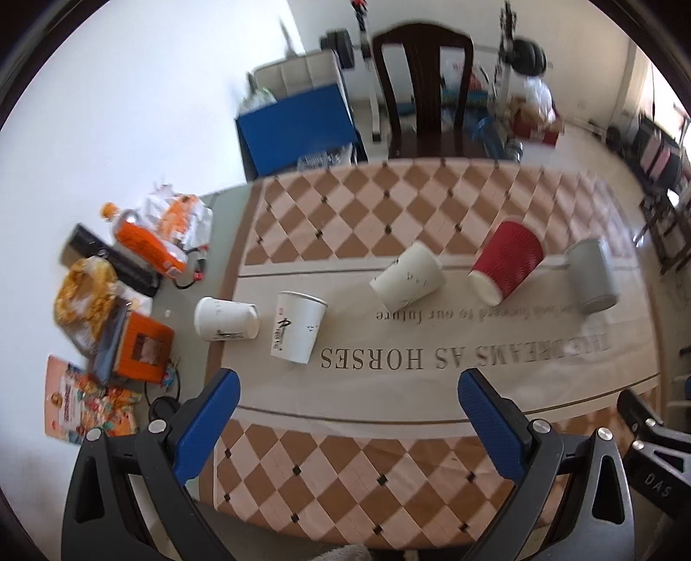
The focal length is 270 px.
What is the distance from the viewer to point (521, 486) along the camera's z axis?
0.046 metres

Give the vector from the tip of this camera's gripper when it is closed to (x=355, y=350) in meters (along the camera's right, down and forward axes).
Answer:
(0.012, 0.050, 0.252)

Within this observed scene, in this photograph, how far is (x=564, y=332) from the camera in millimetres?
317

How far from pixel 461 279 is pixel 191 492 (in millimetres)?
615

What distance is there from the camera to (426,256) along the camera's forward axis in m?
0.339

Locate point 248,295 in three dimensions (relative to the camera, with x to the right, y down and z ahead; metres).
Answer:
(-0.178, 0.006, 0.459)

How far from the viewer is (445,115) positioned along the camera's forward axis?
145.9 cm

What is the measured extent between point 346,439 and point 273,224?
1.371 feet

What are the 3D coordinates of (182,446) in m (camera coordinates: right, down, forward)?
(-0.054, 0.051, 0.064)

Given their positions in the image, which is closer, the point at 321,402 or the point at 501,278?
the point at 501,278

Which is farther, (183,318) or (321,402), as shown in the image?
(183,318)

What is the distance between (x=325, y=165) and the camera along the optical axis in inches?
38.77

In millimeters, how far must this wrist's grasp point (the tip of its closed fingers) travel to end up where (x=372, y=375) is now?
249

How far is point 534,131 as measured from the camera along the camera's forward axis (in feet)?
4.563

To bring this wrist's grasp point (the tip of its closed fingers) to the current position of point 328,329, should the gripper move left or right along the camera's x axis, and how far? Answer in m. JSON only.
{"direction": "left", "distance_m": 0.028}

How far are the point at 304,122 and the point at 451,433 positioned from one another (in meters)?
1.150

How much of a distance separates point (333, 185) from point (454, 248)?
279 mm

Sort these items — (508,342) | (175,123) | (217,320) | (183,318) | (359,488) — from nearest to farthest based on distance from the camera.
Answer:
(359,488)
(508,342)
(217,320)
(183,318)
(175,123)

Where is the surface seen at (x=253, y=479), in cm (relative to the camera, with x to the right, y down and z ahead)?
(-14.8, 29.6, 32.3)

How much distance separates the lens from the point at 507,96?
141.5cm

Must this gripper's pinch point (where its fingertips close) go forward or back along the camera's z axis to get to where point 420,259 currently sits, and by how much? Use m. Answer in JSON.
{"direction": "forward", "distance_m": 0.210}

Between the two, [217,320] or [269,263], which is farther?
[269,263]

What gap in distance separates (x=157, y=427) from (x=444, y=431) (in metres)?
0.345

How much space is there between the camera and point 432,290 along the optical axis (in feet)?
1.186

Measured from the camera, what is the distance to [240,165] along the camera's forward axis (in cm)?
96.4

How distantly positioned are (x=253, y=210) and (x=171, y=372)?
38.9 cm

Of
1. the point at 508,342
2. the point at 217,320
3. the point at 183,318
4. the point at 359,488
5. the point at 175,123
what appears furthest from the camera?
the point at 175,123
